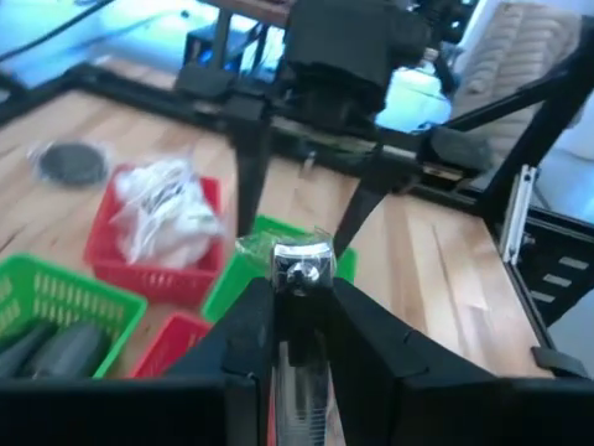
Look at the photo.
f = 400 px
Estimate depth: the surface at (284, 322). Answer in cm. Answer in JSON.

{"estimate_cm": 9.8}

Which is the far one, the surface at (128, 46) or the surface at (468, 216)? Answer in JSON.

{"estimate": "surface at (128, 46)"}

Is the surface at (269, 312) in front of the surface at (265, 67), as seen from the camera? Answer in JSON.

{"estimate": true}

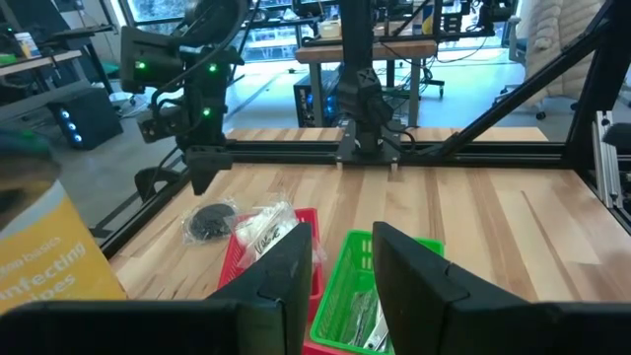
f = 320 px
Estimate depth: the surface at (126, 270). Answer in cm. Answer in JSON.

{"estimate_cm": 46.1}

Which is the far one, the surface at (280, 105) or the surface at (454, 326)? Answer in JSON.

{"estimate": "surface at (280, 105)"}

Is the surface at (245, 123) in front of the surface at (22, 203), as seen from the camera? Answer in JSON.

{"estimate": false}

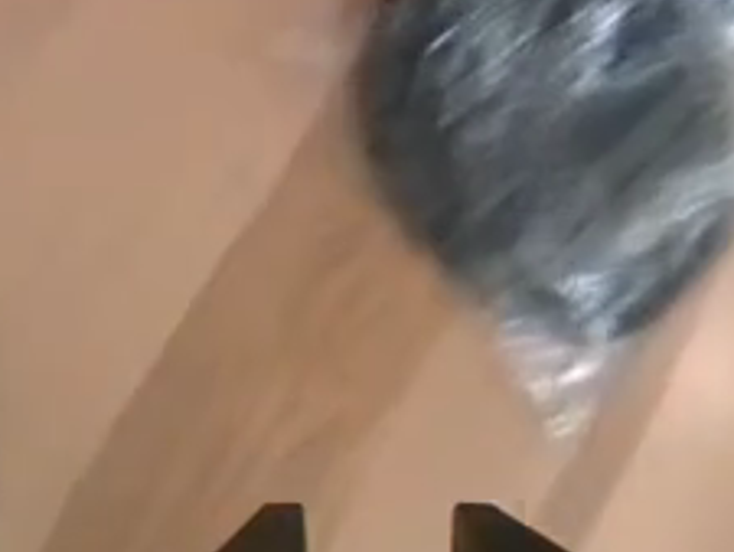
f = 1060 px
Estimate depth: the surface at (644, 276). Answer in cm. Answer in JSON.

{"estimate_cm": 23.0}

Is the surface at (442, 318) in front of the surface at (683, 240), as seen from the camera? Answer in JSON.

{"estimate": true}

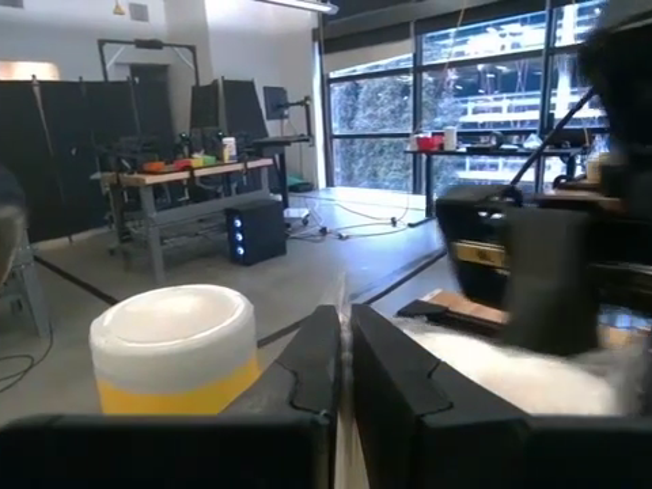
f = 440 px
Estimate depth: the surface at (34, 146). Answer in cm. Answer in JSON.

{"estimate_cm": 385.9}

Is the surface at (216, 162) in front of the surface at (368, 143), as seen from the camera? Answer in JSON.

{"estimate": true}

